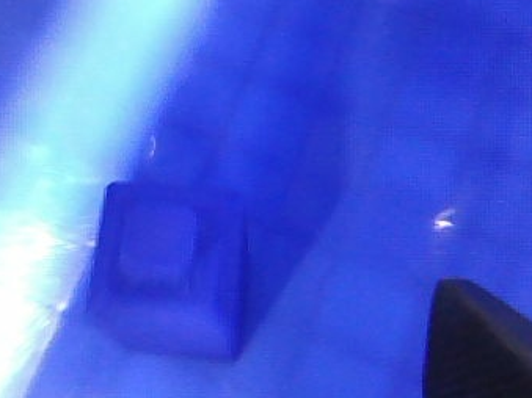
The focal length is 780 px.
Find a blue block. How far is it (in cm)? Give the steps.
Location: (170, 249)
Endpoints: (94, 261), (241, 278)
Span in pixels = √((241 − 94)² + (278 − 261)²) = 148 px
Actual span ≈ 4.8 cm
Depth = focal length × actual span / span in pixels = 780 × 4.8 / 148 = 25.3 cm
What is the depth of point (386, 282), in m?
0.32
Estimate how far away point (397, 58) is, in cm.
36.0
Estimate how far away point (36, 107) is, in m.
0.37
